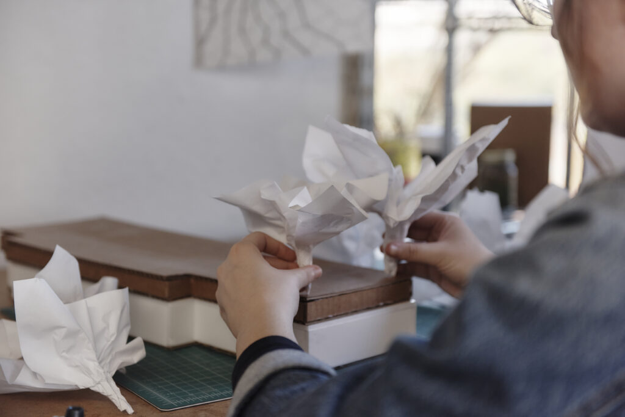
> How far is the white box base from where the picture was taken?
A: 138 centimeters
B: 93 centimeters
A
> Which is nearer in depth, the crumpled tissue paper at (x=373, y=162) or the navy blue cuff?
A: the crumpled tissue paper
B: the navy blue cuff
B
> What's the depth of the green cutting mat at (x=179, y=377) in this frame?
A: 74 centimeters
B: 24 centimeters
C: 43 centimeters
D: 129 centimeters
D
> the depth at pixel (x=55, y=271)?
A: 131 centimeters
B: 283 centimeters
A
